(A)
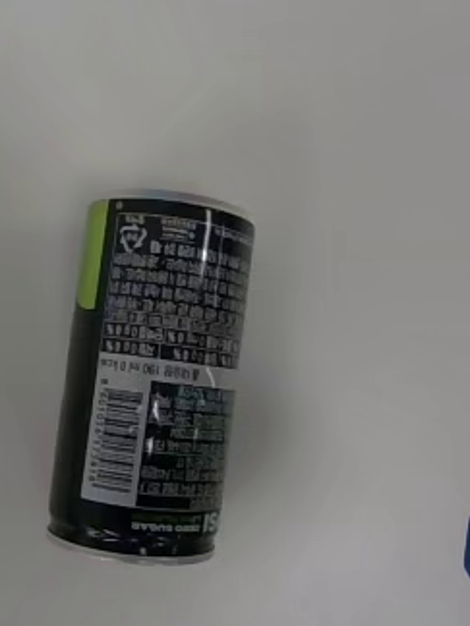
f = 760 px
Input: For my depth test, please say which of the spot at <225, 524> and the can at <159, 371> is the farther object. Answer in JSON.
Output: {"estimate": "spot at <225, 524>"}
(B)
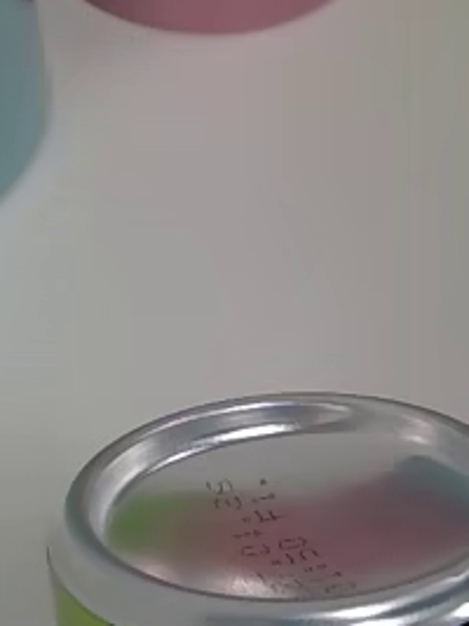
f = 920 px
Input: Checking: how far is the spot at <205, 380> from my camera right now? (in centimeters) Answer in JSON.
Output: {"estimate_cm": 28.4}
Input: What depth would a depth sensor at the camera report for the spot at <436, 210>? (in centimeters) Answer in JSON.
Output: {"estimate_cm": 31.9}
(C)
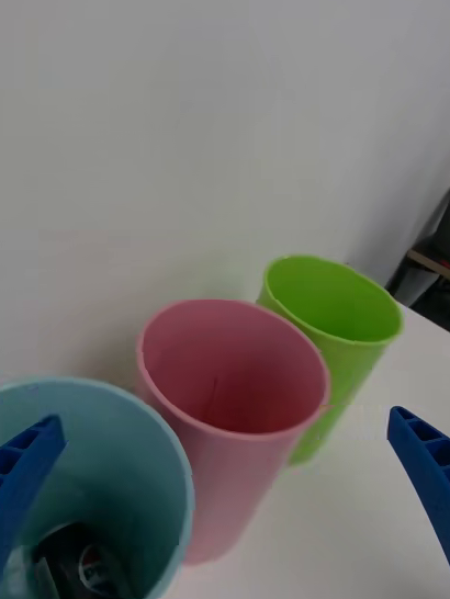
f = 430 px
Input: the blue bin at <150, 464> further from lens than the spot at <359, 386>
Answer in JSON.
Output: {"estimate": false}
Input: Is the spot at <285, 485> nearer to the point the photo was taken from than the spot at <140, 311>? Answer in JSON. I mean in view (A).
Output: {"estimate": false}
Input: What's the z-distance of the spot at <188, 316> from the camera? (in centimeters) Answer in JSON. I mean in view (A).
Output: {"estimate_cm": 21.1}
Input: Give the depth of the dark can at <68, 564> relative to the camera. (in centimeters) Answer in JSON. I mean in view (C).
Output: {"estimate_cm": 35.2}
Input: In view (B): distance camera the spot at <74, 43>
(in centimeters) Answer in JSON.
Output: {"estimate_cm": 35.7}
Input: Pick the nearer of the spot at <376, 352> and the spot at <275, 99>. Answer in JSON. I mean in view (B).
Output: {"estimate": "spot at <376, 352>"}
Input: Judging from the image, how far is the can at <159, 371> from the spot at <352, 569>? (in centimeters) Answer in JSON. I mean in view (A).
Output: {"estimate_cm": 9.3}
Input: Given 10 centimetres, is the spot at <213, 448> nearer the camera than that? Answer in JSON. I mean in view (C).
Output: {"estimate": false}
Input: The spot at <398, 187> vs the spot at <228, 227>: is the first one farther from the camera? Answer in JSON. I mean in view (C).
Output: {"estimate": true}
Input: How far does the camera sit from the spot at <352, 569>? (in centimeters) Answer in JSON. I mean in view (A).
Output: {"estimate_cm": 24.0}
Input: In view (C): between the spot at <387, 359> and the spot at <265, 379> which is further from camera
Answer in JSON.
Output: {"estimate": "spot at <387, 359>"}
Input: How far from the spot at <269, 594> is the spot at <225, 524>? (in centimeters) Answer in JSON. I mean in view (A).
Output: {"estimate_cm": 2.6}
